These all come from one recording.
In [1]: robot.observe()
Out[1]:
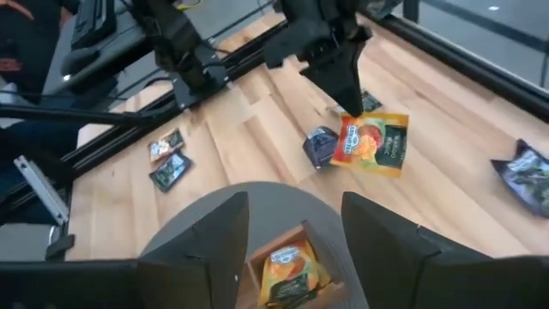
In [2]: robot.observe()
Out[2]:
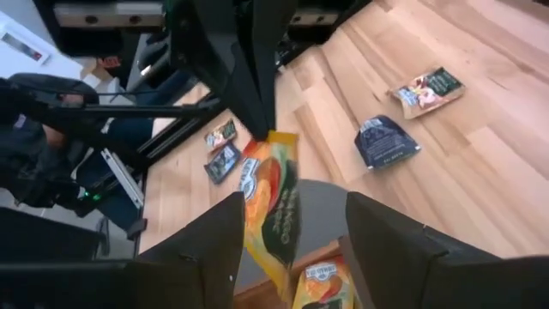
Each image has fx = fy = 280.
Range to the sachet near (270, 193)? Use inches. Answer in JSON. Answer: {"result_in": 5.1}
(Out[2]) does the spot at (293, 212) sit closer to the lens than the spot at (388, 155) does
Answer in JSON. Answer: {"result": true}
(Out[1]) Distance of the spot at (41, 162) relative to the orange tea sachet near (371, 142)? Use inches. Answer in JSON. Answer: {"result_in": 24.9}
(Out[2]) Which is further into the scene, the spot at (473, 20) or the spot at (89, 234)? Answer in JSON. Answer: {"result": "spot at (89, 234)"}
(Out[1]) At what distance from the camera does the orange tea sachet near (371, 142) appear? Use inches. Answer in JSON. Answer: {"result_in": 11.8}
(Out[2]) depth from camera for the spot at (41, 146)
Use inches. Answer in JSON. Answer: {"result_in": 48.3}
